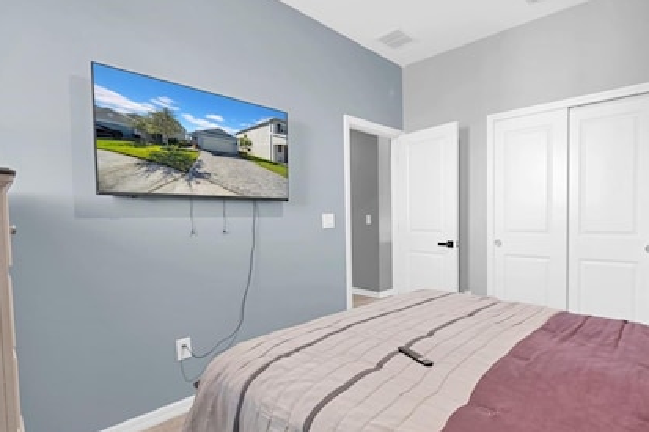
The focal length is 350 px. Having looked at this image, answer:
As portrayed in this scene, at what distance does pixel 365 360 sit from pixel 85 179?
1702mm

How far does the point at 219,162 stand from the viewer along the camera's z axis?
2370 millimetres

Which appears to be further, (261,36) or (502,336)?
(261,36)

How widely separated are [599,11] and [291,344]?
3.23 meters

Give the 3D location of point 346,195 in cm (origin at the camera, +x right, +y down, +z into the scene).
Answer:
(24, -18, 318)

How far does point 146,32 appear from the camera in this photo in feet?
7.16

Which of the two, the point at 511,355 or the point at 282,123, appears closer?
the point at 511,355

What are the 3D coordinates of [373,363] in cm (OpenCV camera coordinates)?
(17, 49, 110)

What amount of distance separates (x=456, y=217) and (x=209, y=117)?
2.24 metres

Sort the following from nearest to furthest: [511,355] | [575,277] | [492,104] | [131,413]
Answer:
[511,355] → [131,413] → [575,277] → [492,104]

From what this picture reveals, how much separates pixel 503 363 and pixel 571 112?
8.11 feet

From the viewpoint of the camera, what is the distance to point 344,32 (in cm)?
314

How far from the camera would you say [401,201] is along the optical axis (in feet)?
12.1

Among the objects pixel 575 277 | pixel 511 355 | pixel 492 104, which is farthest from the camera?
pixel 492 104

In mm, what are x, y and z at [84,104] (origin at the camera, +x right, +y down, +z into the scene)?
(-1173, -554, 1970)

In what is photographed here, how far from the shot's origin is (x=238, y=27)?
2.54 metres

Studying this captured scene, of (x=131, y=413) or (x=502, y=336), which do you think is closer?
(x=502, y=336)

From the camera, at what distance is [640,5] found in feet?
7.31

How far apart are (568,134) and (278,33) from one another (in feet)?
7.93

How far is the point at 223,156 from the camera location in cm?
239

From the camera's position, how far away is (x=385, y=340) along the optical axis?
1283 millimetres

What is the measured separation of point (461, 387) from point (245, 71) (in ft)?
7.86

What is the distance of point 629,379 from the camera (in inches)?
34.0
